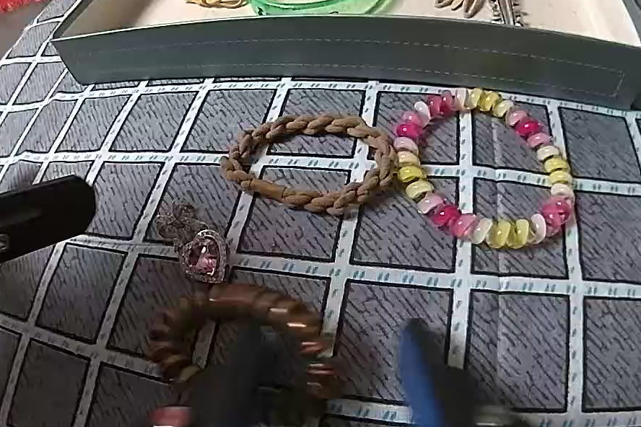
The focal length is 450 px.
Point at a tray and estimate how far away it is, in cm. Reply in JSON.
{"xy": [584, 43], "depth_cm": 14.0}
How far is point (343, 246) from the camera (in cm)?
14.7
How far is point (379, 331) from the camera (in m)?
0.13
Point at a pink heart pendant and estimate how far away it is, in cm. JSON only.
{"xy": [203, 258], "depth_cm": 14.5}
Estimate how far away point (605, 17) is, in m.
0.18
